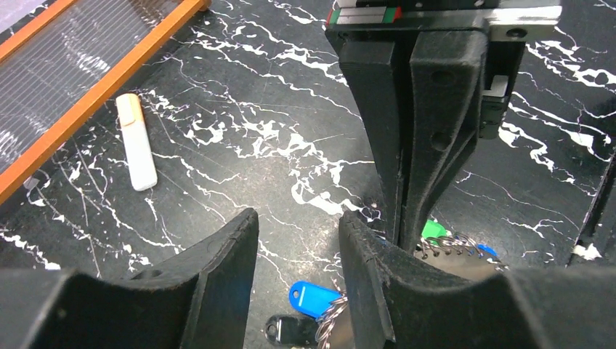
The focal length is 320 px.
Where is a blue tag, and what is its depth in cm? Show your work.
Pixel: (311, 297)
Edges: (289, 293), (329, 305)
Size in the image = sqrt((329 - 289)^2 + (305 - 293)^2) = 42 px
Physical size ≈ 3.3 cm
Depth = focal length * physical size / size in the image = 320 * 3.3 / 42 = 25.1 cm
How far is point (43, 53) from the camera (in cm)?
39.9
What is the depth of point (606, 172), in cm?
26.4
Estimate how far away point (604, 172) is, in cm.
26.4
